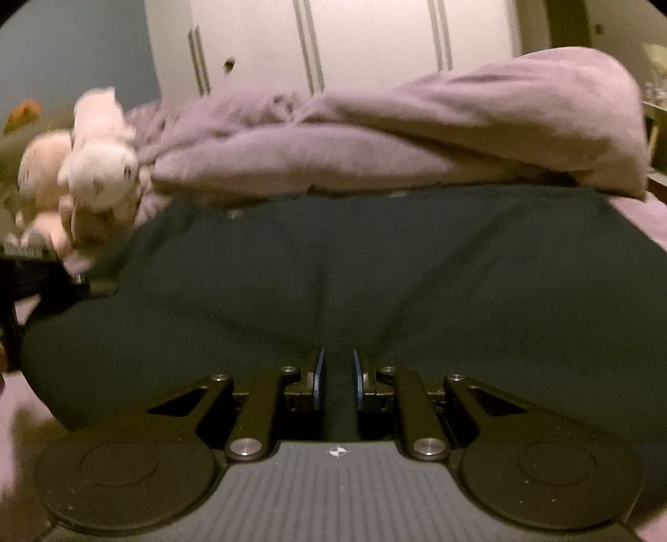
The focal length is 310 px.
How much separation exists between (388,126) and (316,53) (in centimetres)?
157.4

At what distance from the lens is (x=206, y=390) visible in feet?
0.26

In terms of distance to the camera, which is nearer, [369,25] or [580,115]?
[580,115]

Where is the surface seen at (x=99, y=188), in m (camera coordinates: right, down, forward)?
(-0.463, -0.182, 0.443)

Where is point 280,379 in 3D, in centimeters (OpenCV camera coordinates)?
(-1.8, 3.0, 9.3)

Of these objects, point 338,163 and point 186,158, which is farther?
point 186,158

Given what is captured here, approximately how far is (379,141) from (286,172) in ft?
0.50

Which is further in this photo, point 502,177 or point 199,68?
point 199,68

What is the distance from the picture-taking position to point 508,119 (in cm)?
33.6

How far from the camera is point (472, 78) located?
0.39m

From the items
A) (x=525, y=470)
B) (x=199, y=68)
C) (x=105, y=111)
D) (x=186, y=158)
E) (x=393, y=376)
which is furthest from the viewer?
(x=199, y=68)

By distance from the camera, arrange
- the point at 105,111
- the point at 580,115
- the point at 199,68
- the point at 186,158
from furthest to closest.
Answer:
the point at 199,68 > the point at 105,111 > the point at 186,158 > the point at 580,115

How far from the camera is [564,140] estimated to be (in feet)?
1.03

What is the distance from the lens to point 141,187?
555 millimetres

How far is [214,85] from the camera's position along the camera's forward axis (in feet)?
5.48

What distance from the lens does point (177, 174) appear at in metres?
0.50

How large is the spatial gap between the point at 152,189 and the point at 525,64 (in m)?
0.75

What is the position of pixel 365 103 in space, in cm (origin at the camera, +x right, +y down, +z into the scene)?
(4.1, -28.3, 42.7)

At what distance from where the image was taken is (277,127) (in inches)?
19.03

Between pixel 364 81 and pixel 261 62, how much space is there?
2.192ft

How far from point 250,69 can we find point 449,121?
1.82 m

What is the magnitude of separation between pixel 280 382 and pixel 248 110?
61.2 cm

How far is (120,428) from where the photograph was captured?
0.05 metres
